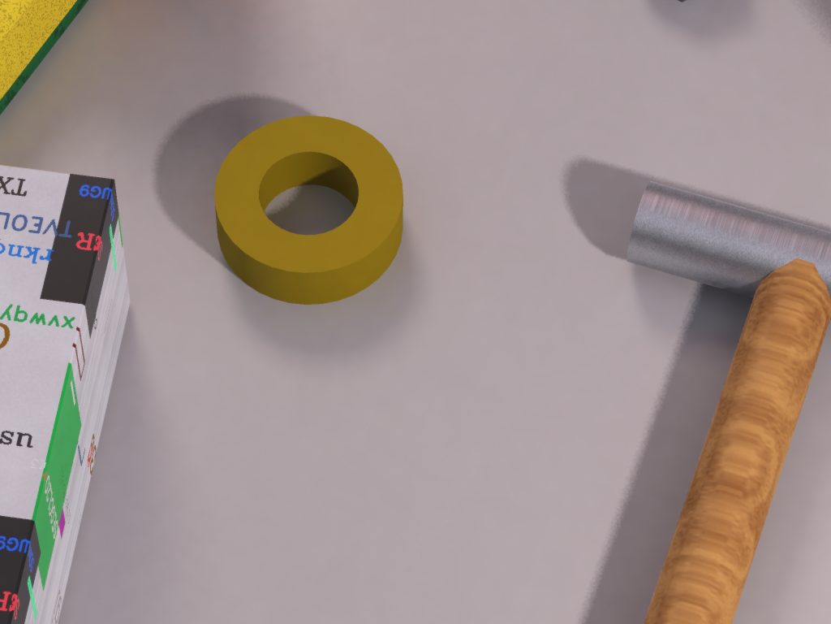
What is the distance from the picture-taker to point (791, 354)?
101.5 cm

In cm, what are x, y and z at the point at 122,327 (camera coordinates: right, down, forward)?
(-9.3, 0.5, 104.3)

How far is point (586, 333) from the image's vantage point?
1.047 m

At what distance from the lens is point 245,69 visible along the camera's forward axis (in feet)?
3.611

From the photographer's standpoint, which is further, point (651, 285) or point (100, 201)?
point (651, 285)

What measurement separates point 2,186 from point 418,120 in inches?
6.41

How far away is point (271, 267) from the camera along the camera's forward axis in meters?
1.037

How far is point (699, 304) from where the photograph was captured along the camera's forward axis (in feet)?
3.455

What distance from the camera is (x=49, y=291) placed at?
97.0 centimetres

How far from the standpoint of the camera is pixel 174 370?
1.039m

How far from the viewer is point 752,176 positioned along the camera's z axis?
3.540 ft

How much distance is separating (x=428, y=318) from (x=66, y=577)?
0.477 ft

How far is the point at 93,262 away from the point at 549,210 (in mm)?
170

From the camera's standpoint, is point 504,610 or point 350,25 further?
point 350,25

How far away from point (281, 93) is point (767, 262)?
0.176 m

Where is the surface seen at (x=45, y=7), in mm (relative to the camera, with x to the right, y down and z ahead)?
(-122, -100, 1084)

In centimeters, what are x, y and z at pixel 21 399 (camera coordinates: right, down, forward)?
(-11.4, 2.5, 95.0)

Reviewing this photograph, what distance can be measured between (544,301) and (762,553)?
0.111 m

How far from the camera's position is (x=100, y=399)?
3.336 ft
